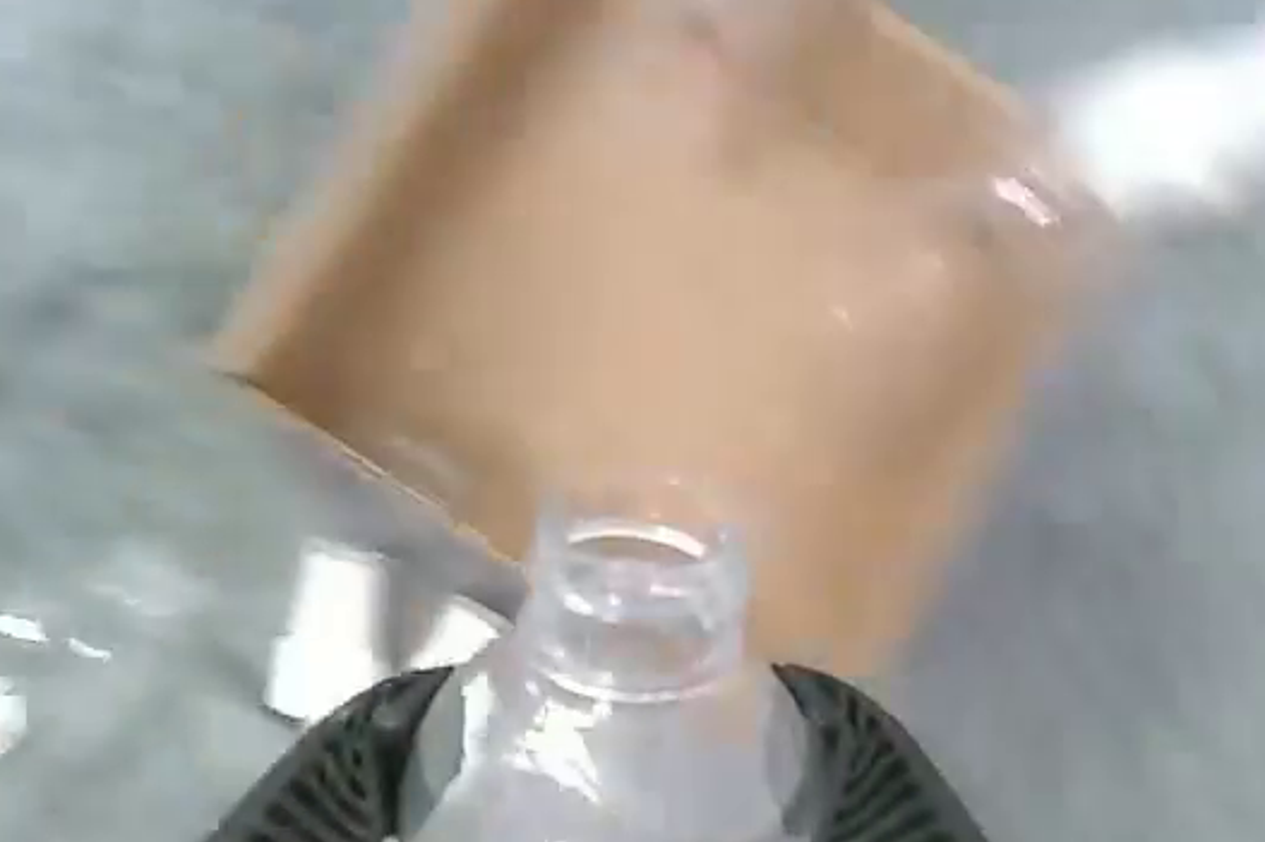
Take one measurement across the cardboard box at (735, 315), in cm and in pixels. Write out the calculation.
Actual span ≈ 19.2 cm
Edges: (410, 92), (983, 486)
Apparent span = √((983 - 410)² + (486 - 92)²) = 695 px
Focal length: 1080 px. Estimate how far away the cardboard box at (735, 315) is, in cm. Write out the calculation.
Depth = focal length · actual span / apparent span = 1080 · 19.2 / 695 = 29.8 cm
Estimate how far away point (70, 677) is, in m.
0.276
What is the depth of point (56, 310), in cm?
28.5
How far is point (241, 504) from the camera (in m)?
0.287
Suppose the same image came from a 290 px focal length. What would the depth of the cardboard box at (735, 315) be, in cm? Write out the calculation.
Depth = focal length · actual span / apparent span = 290 · 19.2 / 695 = 8.0 cm
